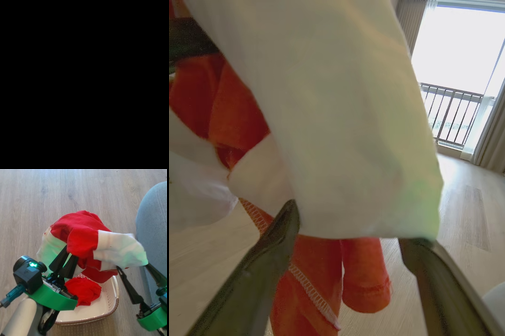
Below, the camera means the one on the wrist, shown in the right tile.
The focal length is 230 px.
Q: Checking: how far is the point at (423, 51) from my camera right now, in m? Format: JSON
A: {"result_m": 3.22}
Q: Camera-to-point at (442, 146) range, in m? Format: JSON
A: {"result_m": 3.17}
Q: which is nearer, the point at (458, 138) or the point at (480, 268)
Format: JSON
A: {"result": "point at (480, 268)"}
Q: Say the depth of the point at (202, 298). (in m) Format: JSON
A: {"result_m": 0.64}
